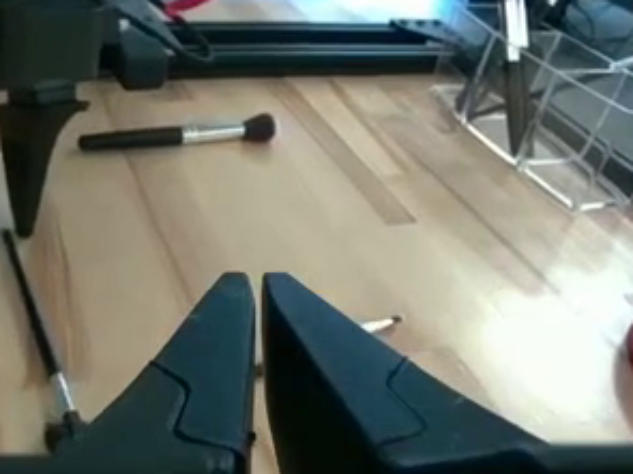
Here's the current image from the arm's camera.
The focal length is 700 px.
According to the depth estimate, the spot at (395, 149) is 53 centimeters from the camera.
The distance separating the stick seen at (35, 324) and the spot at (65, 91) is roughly 12 centimeters.
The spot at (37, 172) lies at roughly 35 centimeters from the camera.
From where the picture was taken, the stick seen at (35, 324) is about 31 centimeters away.
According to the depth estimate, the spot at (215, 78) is 55 centimeters from the camera.
